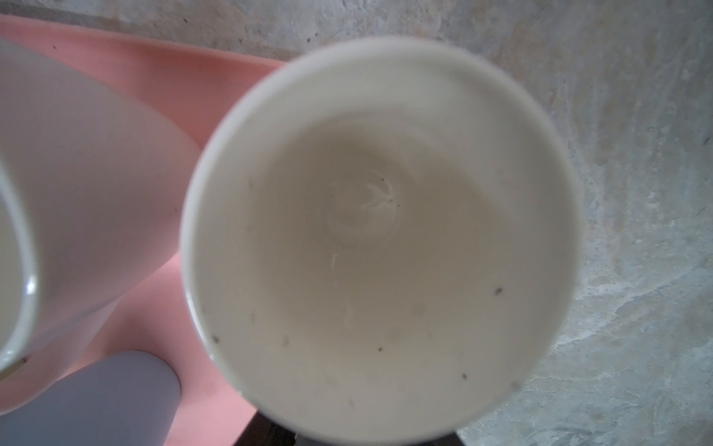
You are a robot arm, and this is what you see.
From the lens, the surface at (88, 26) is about 132 mm away.
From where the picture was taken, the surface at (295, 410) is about 62 mm away.
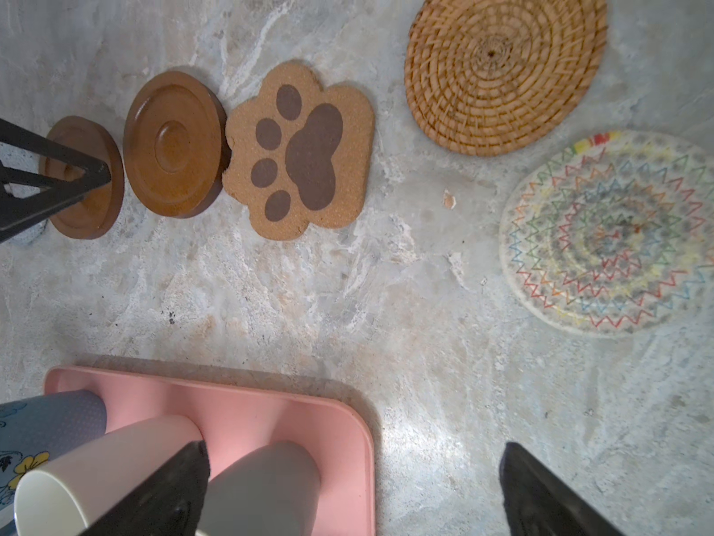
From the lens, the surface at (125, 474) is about 196 mm away.
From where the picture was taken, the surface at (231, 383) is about 260 mm away.
